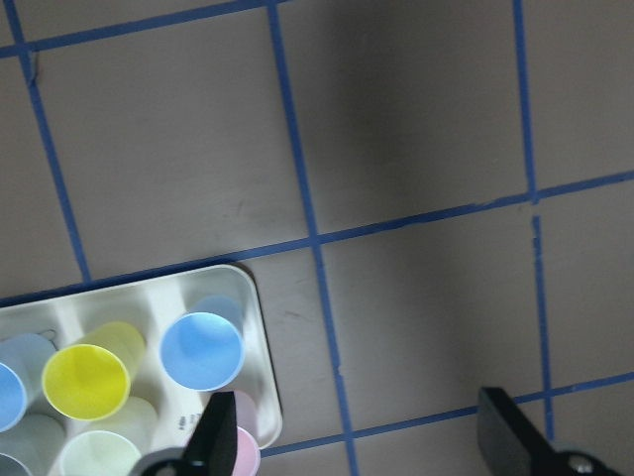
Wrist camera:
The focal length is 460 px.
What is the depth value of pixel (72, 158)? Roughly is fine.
The camera is 18 inches from pixel (72, 158).
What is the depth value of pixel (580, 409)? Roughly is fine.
The camera is 22 inches from pixel (580, 409).
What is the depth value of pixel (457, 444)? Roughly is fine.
The camera is 22 inches from pixel (457, 444).
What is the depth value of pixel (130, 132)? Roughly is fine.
The camera is 18 inches from pixel (130, 132).
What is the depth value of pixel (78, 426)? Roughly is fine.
The camera is 20 inches from pixel (78, 426).
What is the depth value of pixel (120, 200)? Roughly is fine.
The camera is 18 inches from pixel (120, 200).
